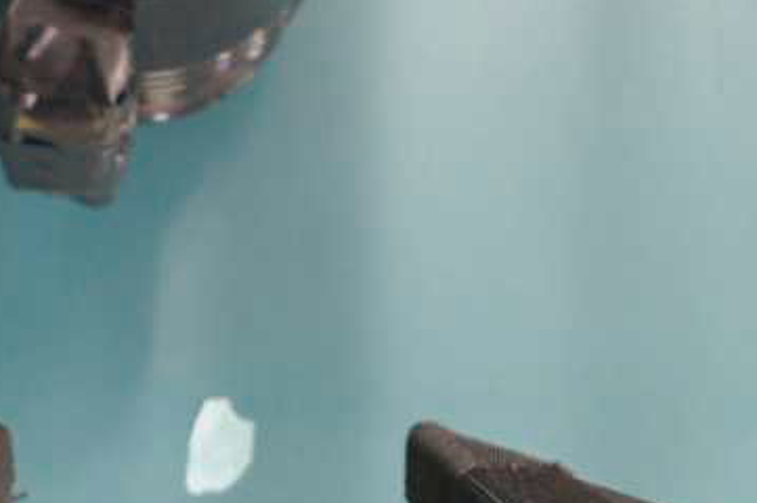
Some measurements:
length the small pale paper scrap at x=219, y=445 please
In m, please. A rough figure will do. It measures roughly 0.02 metres.
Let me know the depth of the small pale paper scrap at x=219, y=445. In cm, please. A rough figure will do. About 26 centimetres from the camera.
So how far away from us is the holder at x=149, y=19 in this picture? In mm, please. Somewhere near 213 millimetres.
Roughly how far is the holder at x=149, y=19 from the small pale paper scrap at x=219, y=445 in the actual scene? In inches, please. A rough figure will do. They're about 3 inches apart.
